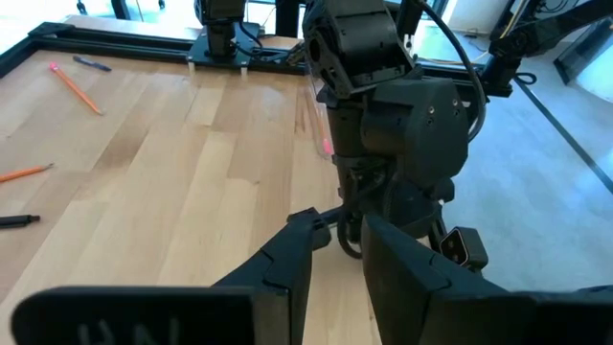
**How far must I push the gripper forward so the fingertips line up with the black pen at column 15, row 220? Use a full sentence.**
The black pen at column 15, row 220 lies ahead of the gripper tips, along the gripper axis, by 22.3 cm.

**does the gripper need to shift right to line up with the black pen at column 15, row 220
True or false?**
false

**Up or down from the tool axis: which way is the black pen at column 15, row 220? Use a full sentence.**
For pointing at the black pen at column 15, row 220, the required vertical shift in the gripper frame is down.

